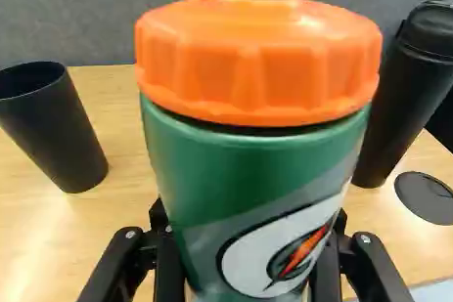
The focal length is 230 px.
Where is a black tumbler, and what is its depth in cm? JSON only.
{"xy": [30, 99], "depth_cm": 22.6}
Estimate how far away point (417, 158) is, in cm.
40.8
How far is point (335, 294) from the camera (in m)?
0.091
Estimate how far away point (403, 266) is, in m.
0.273
